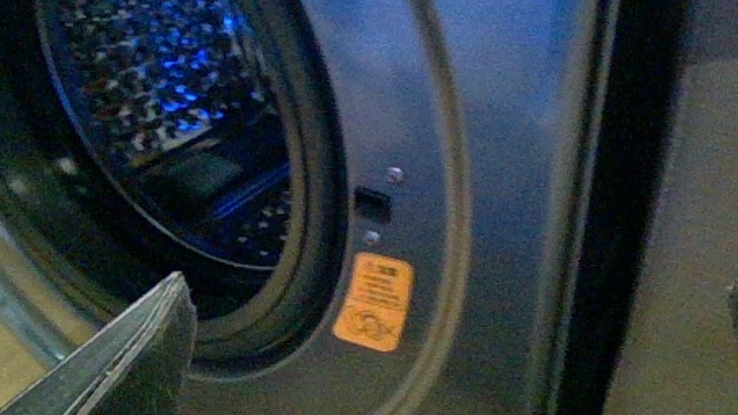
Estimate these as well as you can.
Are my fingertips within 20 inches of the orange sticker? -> Yes
